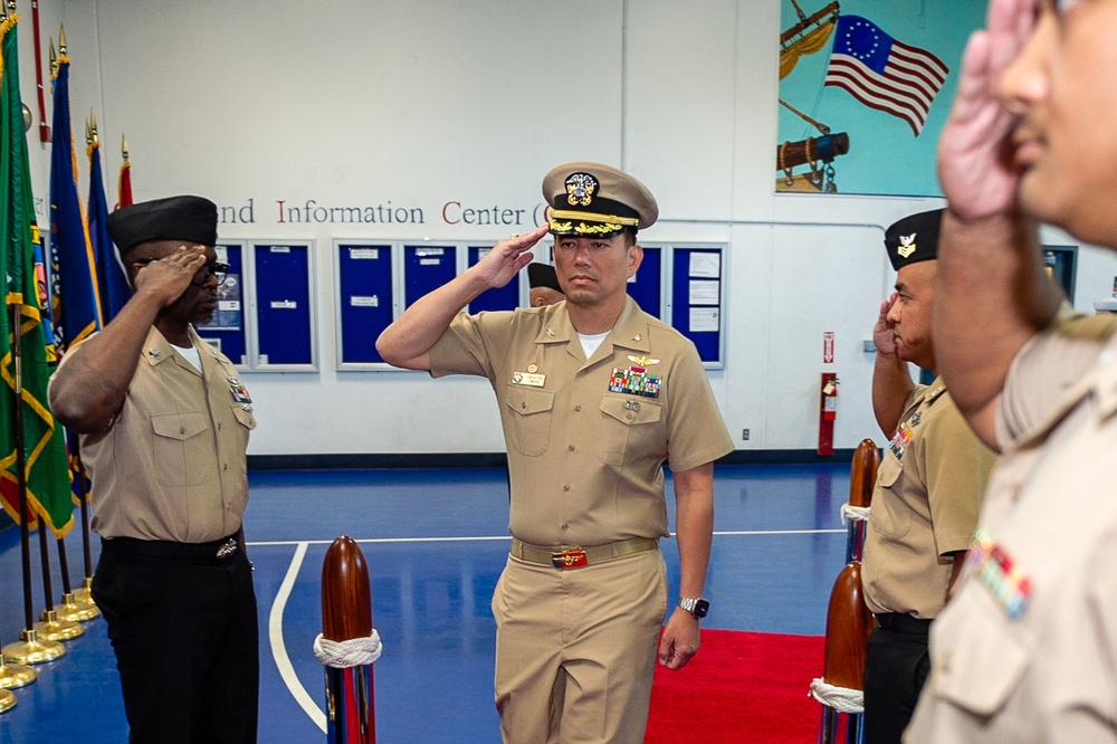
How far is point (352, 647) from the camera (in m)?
1.718
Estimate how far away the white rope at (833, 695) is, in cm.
168.3
